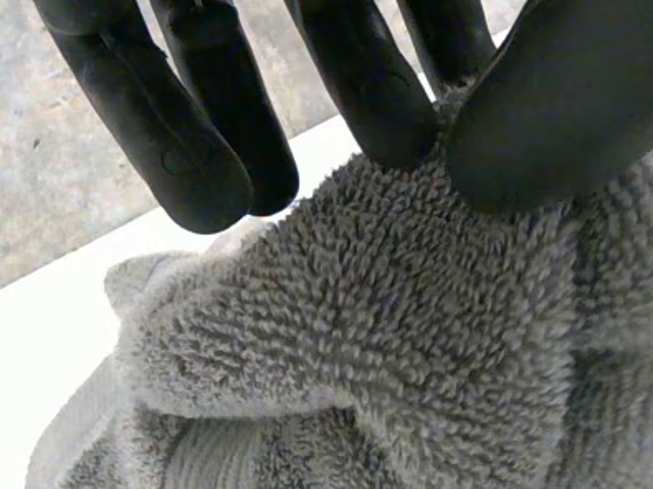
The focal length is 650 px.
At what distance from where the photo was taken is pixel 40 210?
600 mm

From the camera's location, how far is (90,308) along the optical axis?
46.4 cm

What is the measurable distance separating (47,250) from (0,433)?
289 millimetres

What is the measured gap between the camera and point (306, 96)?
2.176 feet

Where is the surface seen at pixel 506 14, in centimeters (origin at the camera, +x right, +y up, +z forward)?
(20.8, 26.7, 72.4)

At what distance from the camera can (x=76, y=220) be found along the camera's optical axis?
613 millimetres

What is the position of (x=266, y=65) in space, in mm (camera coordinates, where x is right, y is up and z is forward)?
(-58, 177, 642)

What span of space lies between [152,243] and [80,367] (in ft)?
0.569

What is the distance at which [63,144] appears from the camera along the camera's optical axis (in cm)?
59.4

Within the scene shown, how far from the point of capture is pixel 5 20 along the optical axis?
55.6 centimetres

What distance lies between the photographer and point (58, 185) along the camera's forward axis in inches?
23.67

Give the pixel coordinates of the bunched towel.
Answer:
[518,367]

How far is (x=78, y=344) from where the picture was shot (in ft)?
1.355
